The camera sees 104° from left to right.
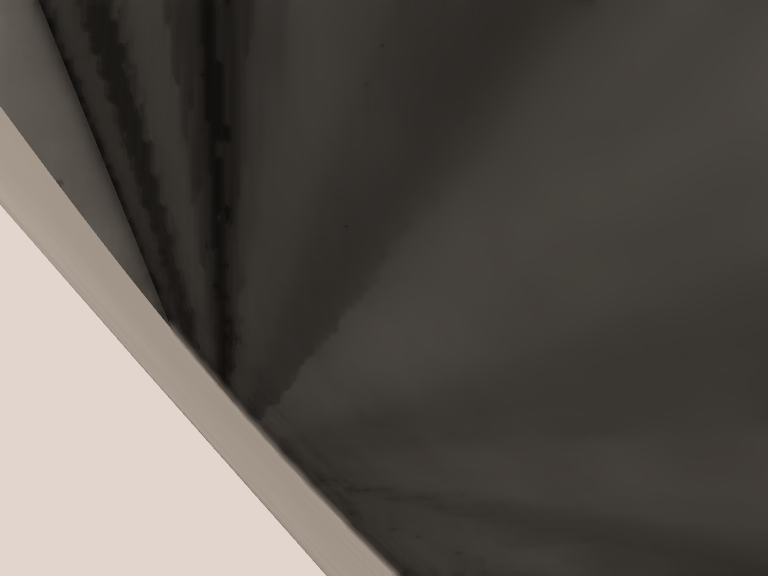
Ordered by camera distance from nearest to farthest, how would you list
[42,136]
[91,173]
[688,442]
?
[688,442] → [42,136] → [91,173]

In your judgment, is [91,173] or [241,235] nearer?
[241,235]

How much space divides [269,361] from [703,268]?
400 millimetres

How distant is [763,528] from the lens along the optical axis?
108 millimetres

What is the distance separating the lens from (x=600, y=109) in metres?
0.08

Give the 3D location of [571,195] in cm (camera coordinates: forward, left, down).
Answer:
(8.9, -5.6, -2.7)

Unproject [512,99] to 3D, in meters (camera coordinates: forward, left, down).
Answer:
(0.086, -0.036, -0.053)

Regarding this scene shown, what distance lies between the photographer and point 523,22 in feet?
0.25

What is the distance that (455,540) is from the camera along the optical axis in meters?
0.32

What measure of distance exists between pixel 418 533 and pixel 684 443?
0.40m

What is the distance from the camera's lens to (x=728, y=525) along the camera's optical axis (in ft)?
0.38

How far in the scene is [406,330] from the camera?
175 millimetres

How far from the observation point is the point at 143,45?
181mm

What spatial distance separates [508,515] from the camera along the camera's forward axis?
220 mm

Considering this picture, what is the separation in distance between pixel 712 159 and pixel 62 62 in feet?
1.48

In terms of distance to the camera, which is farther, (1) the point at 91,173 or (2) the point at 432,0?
(1) the point at 91,173

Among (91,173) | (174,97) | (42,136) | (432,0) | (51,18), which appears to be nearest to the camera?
(432,0)

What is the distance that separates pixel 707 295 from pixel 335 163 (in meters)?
0.14

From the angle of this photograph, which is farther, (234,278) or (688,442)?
(234,278)

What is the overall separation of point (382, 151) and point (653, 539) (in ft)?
0.72

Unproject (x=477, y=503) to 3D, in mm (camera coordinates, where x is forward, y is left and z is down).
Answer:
(241, -75, 172)

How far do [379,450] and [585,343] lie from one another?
265 millimetres

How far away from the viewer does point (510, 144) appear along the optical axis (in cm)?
9.2
